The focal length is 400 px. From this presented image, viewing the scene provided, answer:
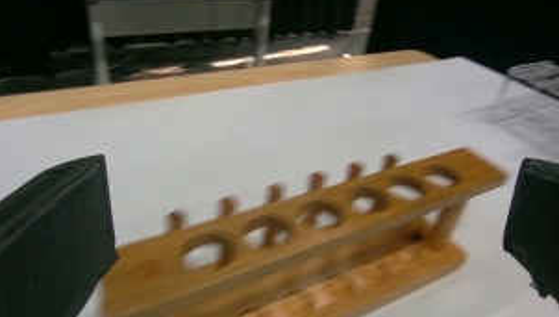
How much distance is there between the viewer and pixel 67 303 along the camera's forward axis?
0.07 metres

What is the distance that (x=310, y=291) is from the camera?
24.6 centimetres

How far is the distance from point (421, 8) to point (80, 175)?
5.341ft

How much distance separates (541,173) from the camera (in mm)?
81

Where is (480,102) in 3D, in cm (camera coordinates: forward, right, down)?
(55.9, 27.7, -7.7)

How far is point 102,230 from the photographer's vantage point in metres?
0.08

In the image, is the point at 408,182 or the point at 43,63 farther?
the point at 43,63

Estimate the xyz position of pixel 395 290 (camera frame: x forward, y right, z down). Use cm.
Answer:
(26.0, 7.4, 8.5)

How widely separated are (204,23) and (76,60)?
711 millimetres

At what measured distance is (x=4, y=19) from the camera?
1.48 meters

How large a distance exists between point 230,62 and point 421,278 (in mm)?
2016

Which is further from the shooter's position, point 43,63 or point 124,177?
point 43,63

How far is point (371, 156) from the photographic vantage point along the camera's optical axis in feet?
1.35

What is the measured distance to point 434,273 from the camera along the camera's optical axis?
278 millimetres

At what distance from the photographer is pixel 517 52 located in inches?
46.16

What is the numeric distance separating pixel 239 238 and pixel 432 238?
16.9 cm

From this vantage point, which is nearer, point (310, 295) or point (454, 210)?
point (310, 295)

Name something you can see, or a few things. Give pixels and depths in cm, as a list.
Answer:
- wooden rack (295, 249): 18.2 cm
